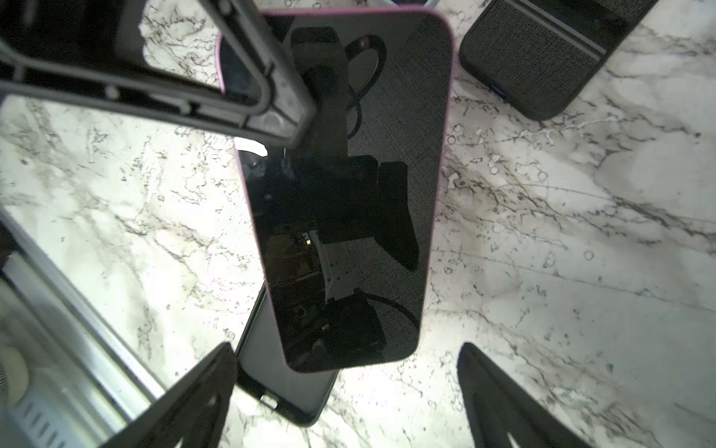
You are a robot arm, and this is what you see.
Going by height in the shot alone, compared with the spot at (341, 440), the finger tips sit higher.
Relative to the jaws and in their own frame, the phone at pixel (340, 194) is 0.1 centimeters left, 5.1 centimeters up and 2.8 centimeters forward.
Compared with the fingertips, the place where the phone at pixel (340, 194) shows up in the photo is higher.
